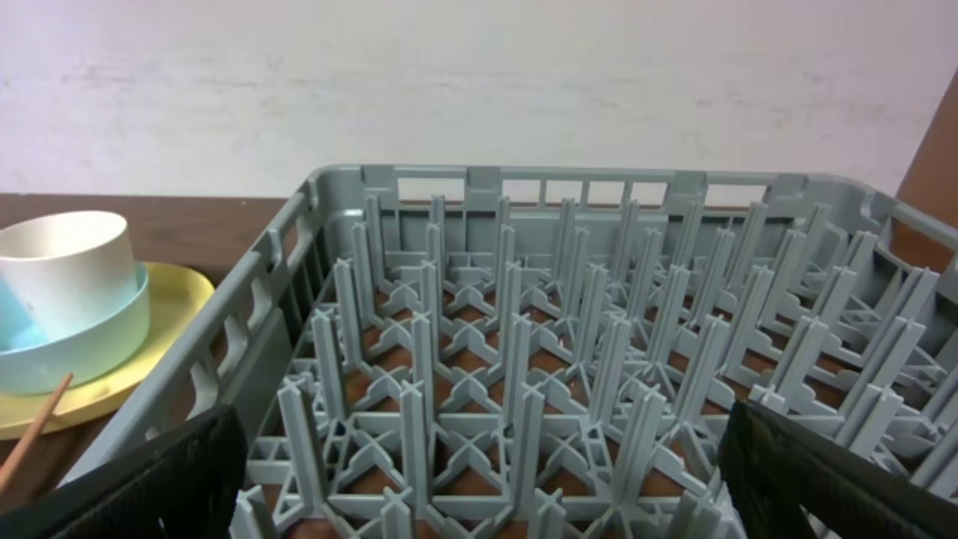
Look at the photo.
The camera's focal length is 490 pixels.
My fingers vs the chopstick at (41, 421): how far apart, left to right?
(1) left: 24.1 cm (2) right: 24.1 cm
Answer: 1
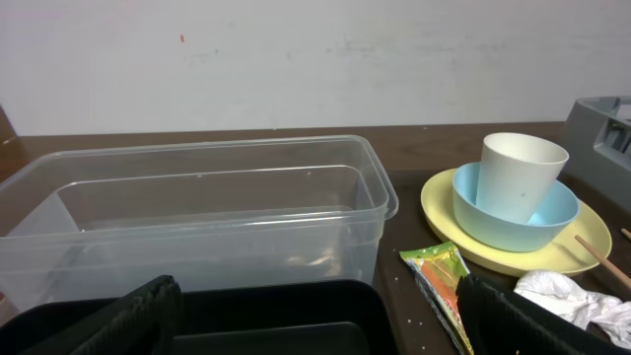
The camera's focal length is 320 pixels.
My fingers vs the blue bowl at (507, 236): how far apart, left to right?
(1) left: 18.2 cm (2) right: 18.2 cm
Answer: 2
